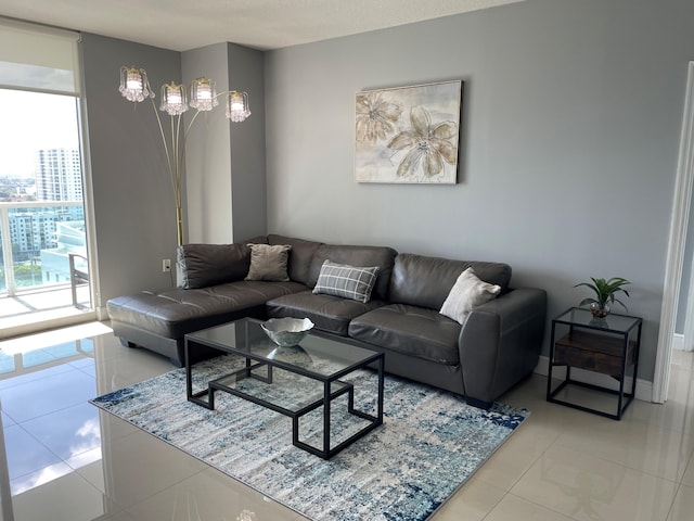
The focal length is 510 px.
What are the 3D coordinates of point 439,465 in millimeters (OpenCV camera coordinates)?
(451, 994, 2471)

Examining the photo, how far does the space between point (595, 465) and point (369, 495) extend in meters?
1.17

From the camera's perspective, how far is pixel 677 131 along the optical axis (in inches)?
119

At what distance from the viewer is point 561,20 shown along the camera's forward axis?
3334 mm

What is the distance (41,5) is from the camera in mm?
3705

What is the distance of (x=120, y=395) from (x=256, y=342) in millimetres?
975

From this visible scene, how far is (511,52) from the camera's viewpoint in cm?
356

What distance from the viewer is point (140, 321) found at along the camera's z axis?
377cm

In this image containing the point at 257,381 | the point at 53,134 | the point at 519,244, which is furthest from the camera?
the point at 53,134

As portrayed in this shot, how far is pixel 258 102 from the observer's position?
5020mm

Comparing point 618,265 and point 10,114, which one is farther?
point 10,114

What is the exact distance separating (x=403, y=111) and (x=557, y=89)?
117 cm

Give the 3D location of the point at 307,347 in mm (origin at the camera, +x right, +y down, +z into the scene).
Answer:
(-230, 506, 2947)

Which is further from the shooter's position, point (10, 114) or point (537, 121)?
point (10, 114)

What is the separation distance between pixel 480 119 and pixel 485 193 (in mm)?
543

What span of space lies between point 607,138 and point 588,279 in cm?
93

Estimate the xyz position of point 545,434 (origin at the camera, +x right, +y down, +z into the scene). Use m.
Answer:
(1.10, 0.96, 2.80)

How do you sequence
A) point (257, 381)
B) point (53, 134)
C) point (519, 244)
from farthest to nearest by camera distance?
1. point (53, 134)
2. point (519, 244)
3. point (257, 381)

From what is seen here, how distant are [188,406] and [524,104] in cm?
299

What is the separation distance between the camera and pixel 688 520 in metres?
2.11

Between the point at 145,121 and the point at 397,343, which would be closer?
the point at 397,343

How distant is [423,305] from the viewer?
3.81 m

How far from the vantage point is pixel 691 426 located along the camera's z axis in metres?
2.92
